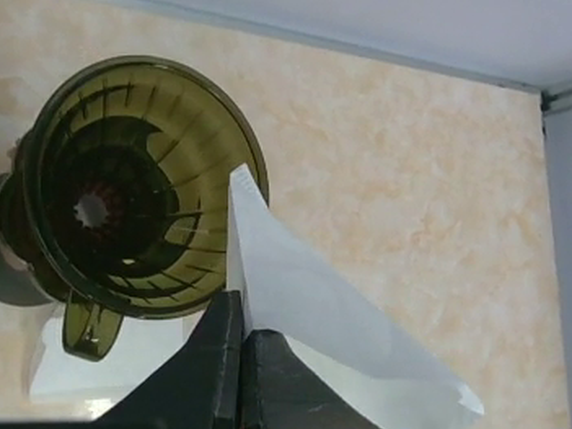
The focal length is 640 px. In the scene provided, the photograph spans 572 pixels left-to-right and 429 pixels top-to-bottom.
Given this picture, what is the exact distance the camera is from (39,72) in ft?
1.436

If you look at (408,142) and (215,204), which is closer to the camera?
(215,204)

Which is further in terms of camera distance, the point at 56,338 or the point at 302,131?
the point at 302,131

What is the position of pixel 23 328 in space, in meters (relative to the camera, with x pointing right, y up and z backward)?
(-0.175, -0.076, -0.409)

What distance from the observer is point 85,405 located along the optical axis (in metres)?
0.424

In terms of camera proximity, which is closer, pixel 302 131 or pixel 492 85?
pixel 302 131

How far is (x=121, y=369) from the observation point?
0.440m

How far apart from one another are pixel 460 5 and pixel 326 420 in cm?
56.2

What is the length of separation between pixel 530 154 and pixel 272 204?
15.27 inches

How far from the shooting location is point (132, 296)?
0.819 feet

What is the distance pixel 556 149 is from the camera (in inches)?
33.81

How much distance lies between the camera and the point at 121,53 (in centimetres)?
47.8

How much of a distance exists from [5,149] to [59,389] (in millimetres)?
166

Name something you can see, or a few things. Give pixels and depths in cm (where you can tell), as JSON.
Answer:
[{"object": "folded coffee filter", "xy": [336, 331]}, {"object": "dripper", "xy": [134, 190], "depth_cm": 31.0}]

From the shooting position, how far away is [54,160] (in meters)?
0.250

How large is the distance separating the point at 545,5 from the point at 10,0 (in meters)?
0.456

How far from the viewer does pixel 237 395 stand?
0.298 feet

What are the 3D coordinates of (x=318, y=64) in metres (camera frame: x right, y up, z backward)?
(0.029, 0.138, -0.596)
